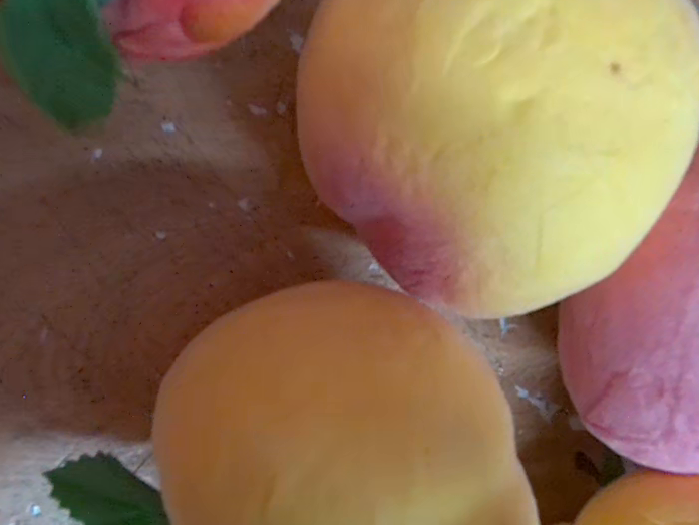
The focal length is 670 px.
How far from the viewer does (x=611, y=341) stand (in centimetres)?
15.1

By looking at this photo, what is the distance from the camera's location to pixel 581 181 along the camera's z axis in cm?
11.4

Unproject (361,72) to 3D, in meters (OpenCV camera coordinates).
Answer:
(0.002, -0.030, 0.117)

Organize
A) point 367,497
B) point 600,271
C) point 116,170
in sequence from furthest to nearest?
point 116,170 > point 600,271 > point 367,497

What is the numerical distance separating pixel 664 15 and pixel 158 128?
0.338 feet

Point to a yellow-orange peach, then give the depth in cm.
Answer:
(351, 517), 10.1 cm

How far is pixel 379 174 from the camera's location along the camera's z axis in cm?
12.0

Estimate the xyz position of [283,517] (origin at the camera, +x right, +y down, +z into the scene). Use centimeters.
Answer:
(-1.0, 3.7, 10.1)

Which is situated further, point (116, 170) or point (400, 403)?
point (116, 170)

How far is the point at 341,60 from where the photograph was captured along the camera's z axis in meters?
0.120

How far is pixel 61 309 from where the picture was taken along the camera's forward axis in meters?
0.147

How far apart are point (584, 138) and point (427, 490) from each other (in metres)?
0.059

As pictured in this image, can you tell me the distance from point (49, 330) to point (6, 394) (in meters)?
0.015

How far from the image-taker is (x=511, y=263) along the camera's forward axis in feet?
0.398

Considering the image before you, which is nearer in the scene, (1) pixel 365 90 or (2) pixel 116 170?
(1) pixel 365 90

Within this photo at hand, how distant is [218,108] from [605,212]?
0.088 metres

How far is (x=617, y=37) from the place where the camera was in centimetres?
11.2

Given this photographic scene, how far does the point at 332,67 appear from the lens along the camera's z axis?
0.122 metres
